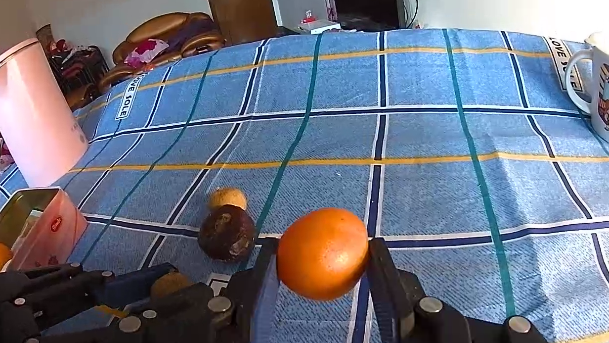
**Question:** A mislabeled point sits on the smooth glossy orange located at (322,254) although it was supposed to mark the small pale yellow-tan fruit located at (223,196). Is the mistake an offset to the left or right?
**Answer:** right

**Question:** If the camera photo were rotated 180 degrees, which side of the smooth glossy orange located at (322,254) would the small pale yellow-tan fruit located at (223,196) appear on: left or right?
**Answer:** right

